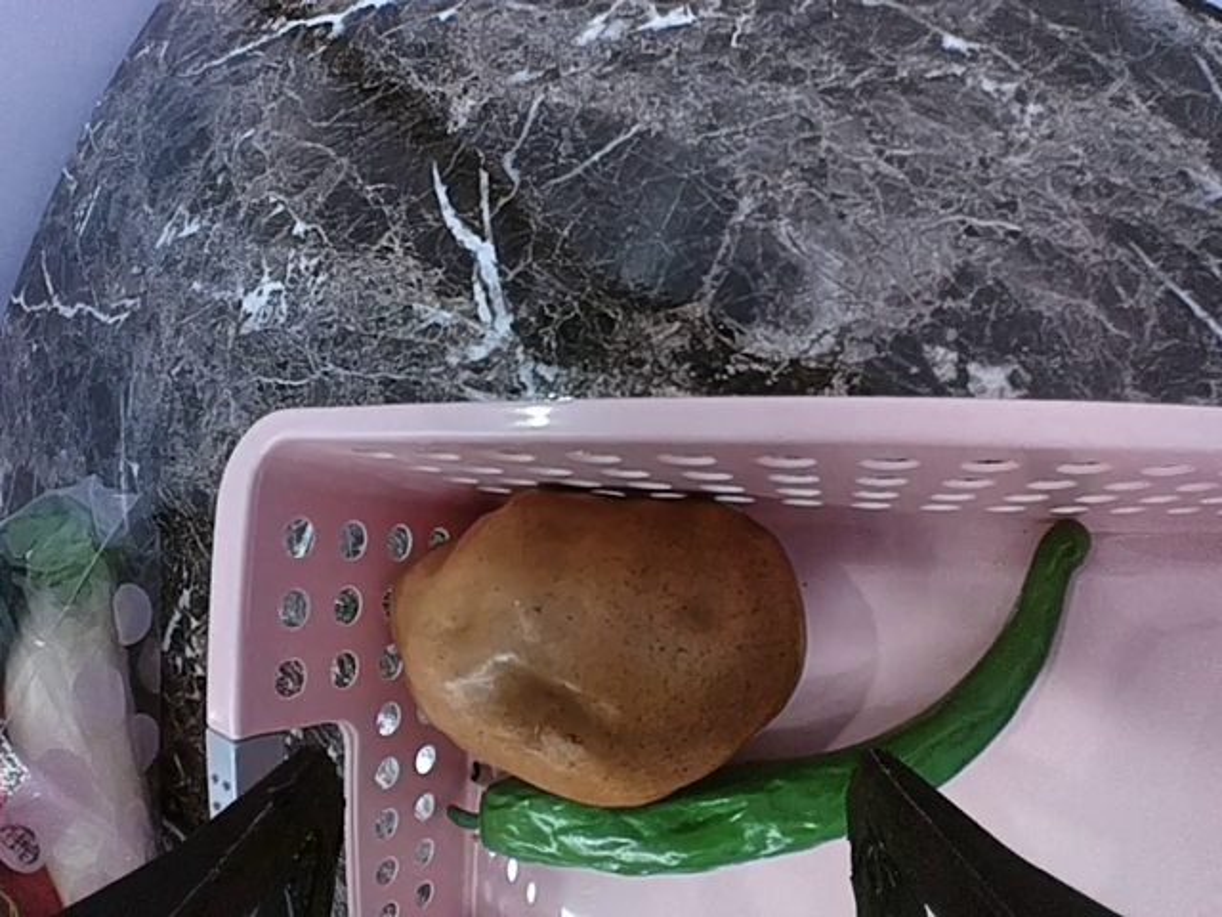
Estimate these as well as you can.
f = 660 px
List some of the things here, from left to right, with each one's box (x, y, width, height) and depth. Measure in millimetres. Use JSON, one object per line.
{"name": "vegetable in plastic bag", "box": [0, 480, 157, 426], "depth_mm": 191}
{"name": "pink plastic basket", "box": [208, 399, 1014, 518], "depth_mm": 142}
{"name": "brown potato", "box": [391, 491, 415, 315], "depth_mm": 111}
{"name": "green cucumber", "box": [449, 520, 641, 357], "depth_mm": 123}

